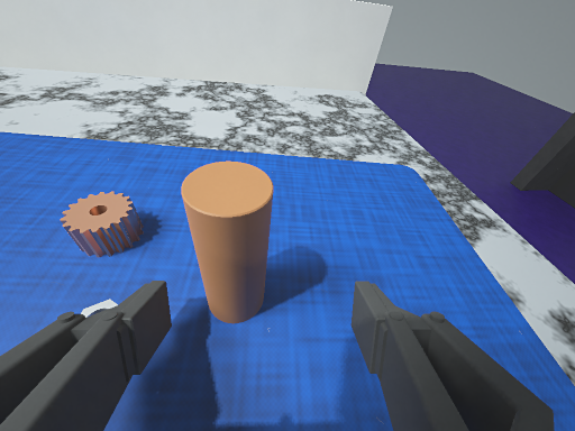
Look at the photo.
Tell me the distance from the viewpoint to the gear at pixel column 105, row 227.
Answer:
Roughly 14.1 centimeters
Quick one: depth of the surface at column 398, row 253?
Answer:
Roughly 18.3 centimeters
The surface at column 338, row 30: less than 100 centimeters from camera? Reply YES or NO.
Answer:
YES
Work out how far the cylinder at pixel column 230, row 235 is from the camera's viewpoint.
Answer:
Roughly 8.2 centimeters
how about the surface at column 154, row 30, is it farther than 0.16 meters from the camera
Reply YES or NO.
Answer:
YES
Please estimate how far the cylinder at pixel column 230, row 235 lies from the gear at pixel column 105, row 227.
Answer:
Roughly 10.4 centimeters
